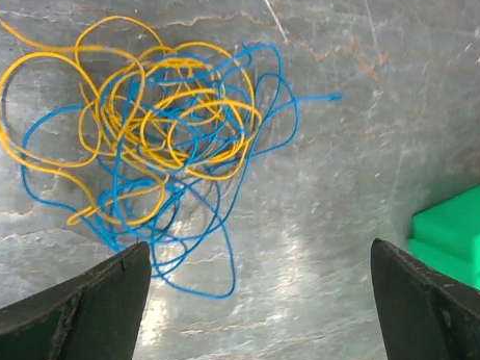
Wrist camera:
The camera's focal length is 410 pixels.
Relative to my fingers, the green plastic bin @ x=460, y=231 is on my right.
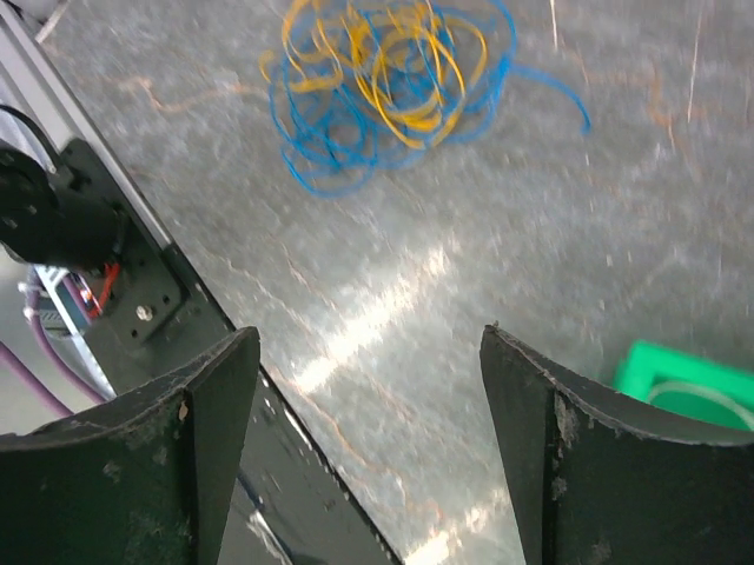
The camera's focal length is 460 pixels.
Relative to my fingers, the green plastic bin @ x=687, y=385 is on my right.
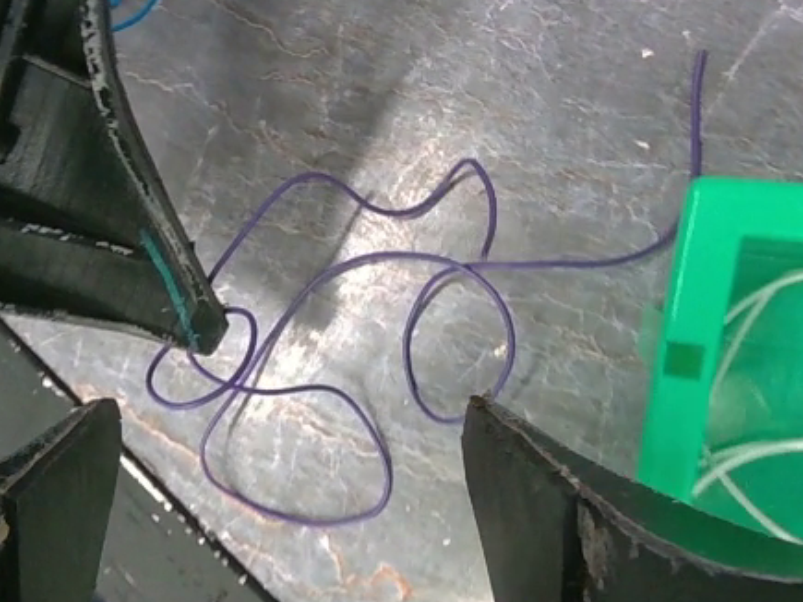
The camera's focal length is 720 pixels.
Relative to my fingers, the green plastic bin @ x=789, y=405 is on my right.
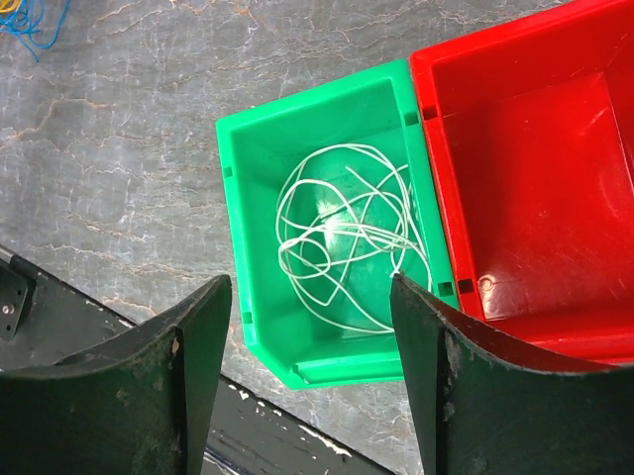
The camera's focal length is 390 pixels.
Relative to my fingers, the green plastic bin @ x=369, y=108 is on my right.
